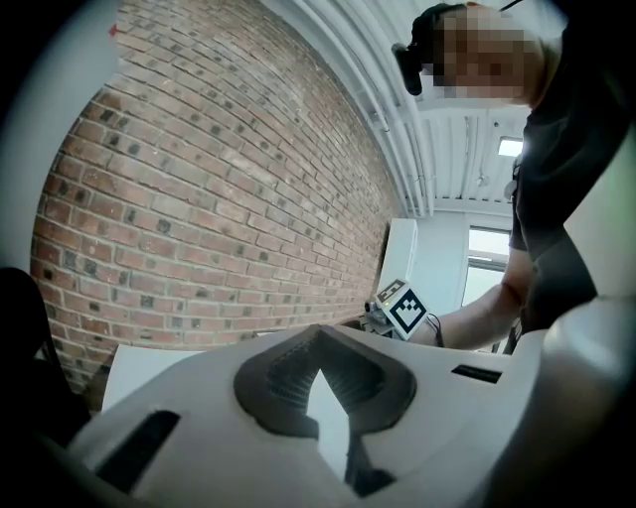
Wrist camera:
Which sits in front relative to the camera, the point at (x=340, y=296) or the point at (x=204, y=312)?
It's the point at (x=204, y=312).

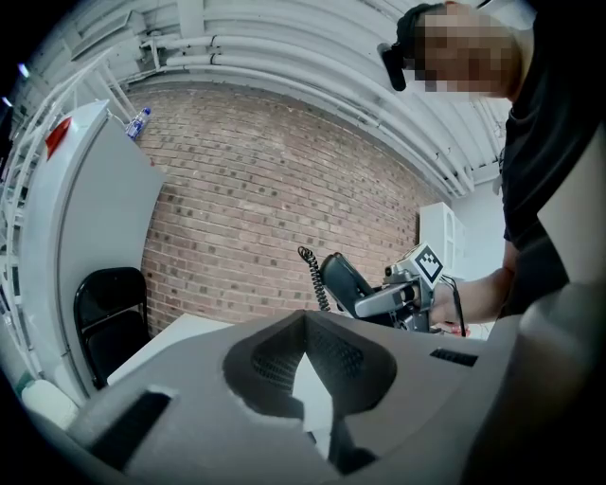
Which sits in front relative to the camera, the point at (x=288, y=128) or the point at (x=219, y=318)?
It's the point at (x=219, y=318).

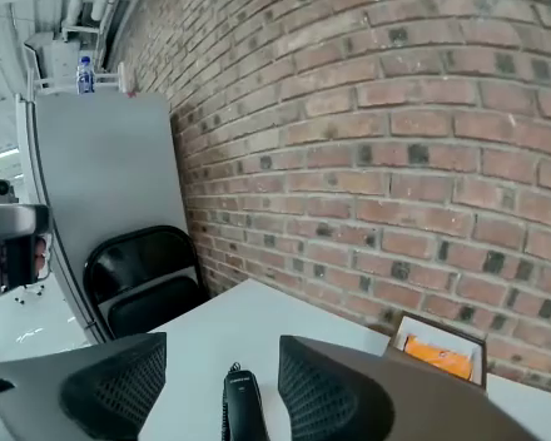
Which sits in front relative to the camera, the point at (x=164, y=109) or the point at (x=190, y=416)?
It's the point at (x=190, y=416).

